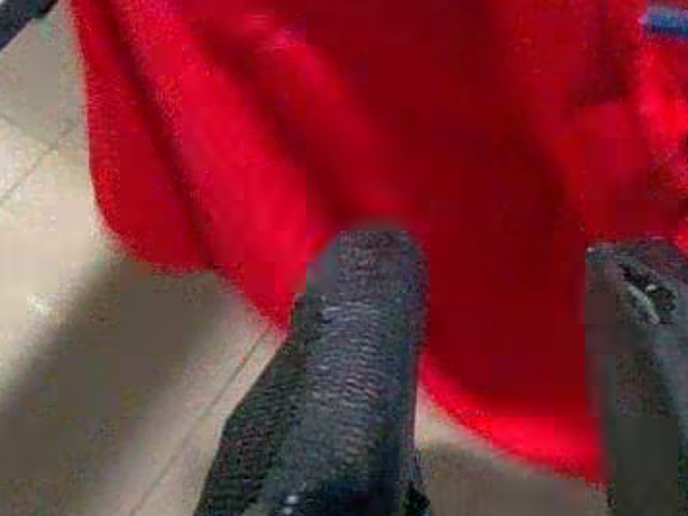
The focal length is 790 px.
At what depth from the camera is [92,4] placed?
0.208 m

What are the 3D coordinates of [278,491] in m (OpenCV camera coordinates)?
(-0.005, 0.017, 0.060)

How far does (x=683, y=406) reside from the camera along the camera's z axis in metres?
0.062

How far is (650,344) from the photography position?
68 millimetres

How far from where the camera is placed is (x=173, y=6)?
20.5cm

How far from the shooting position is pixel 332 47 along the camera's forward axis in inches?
8.40

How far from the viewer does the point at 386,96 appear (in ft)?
0.732

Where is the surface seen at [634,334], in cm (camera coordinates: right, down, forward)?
(2.7, 0.7, 7.1)

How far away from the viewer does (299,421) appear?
65 millimetres

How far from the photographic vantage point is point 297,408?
2.59 inches

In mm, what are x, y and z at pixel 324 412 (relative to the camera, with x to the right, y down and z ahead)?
(-1, 12, 64)

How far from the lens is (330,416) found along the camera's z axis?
0.064 meters
